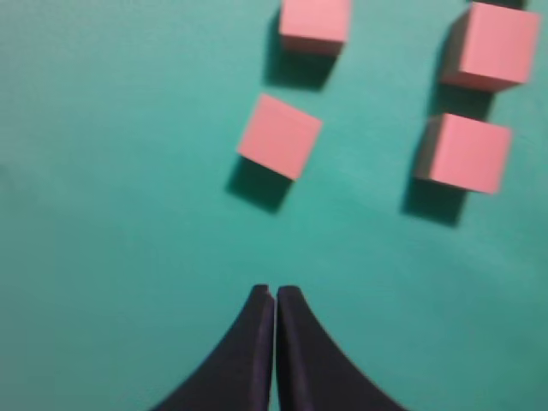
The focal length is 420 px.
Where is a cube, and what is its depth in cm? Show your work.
Location: (463, 154)
Edge pixels: (455, 186), (471, 120)
Apparent size = √((471 - 455)² + (186 - 120)²) = 68 px
Actual size ≈ 3.1 cm
Depth = focal length × actual size / apparent size = 420 × 3.1 / 68 = 19.1 cm
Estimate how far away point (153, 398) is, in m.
0.238
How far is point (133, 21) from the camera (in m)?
0.219
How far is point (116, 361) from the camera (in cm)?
23.7
